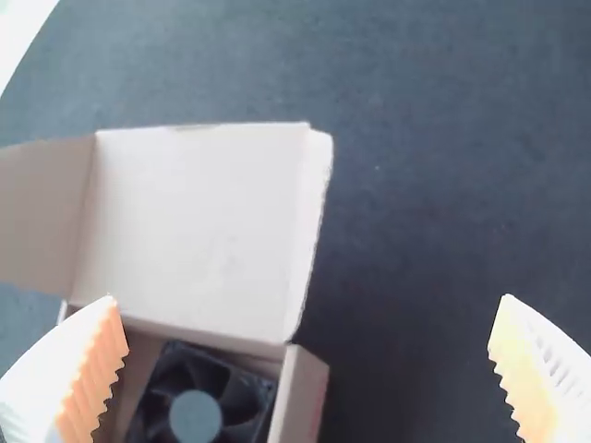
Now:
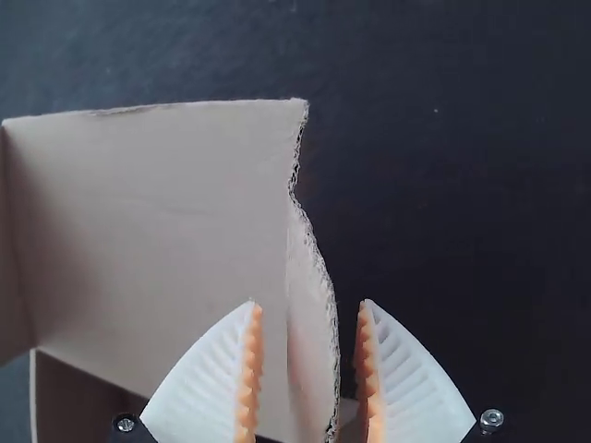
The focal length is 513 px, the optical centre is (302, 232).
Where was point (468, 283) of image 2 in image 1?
[398, 280]
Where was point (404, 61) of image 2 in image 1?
[356, 135]
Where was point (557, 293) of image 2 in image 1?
[466, 284]
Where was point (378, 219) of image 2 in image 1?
[332, 239]
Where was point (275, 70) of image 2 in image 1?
hidden
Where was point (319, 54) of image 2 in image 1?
hidden
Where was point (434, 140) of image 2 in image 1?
[374, 187]
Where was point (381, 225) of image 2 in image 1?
[335, 243]
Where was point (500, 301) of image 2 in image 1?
[422, 291]
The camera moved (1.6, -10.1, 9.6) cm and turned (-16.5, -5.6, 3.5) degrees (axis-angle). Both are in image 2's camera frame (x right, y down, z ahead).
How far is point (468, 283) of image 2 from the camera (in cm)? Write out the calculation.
In image 1: (398, 280)
Lens distortion: too large to triangulate
Depth by eye ≈ 25.3 cm
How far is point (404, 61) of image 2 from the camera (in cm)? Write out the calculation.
In image 1: (356, 135)
Lens distortion: too large to triangulate
Depth by eye ≈ 28.3 cm
